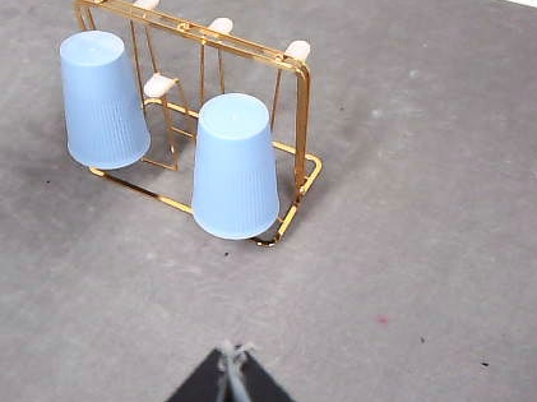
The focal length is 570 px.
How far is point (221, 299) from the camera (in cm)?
52.7
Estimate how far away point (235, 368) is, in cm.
11.7
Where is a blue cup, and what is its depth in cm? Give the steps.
Location: (106, 130)
Edge pixels: (99, 31), (111, 167)
Size in pixels = sqrt((111 - 99)^2 + (167 - 31)^2) = 137 px
True size ≈ 12.0 cm
Distance from the camera = focal length * true size / size in pixels = 570 * 12.0 / 137 = 49.9 cm
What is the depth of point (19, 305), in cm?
52.9
